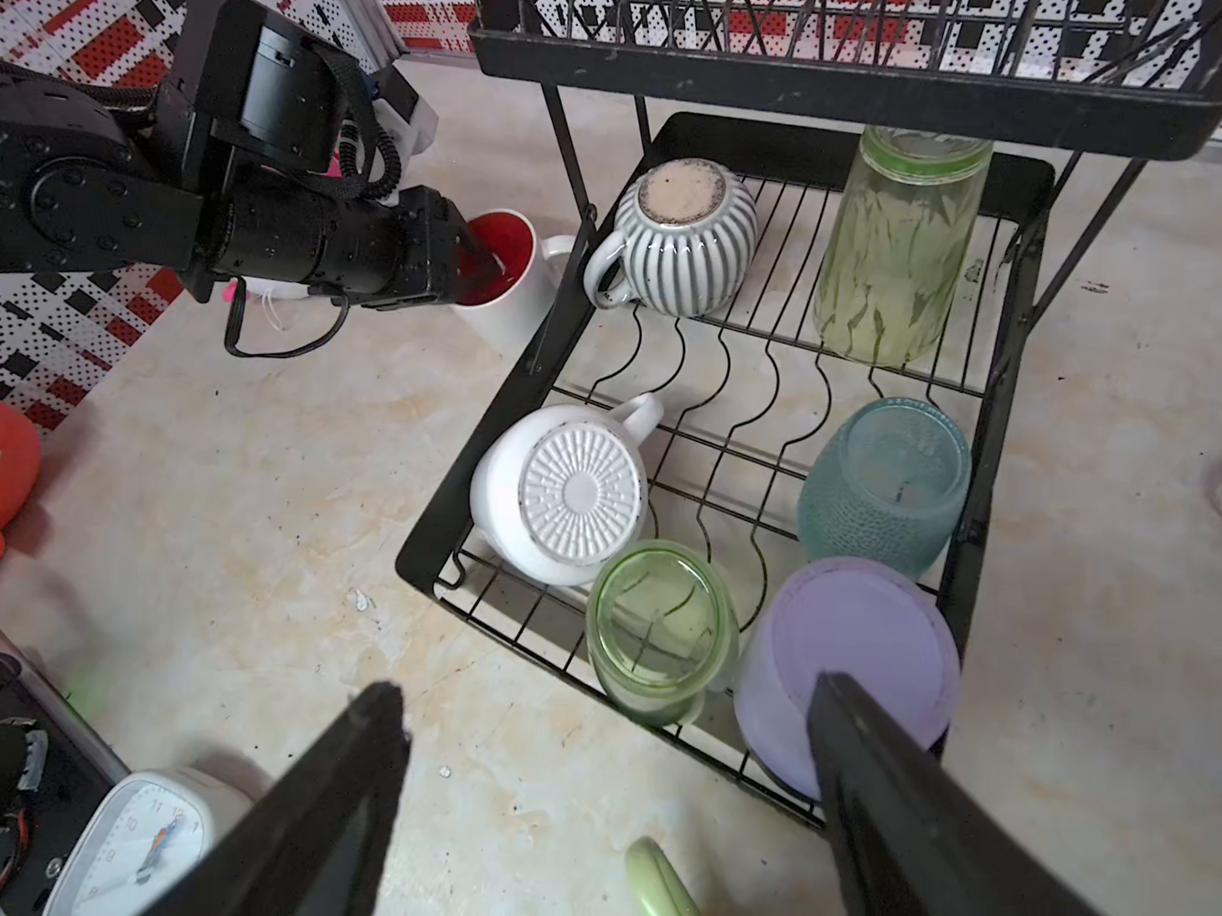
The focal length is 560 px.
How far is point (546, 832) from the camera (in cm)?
31.6
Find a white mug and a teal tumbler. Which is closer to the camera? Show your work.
White mug: pixel (521, 295), depth ≈ 41.5 cm
Teal tumbler: pixel (889, 481), depth ≈ 24.9 cm
Depths: 24.9 < 41.5
Closer to the camera: teal tumbler
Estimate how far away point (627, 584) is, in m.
0.26
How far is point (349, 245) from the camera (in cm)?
33.9
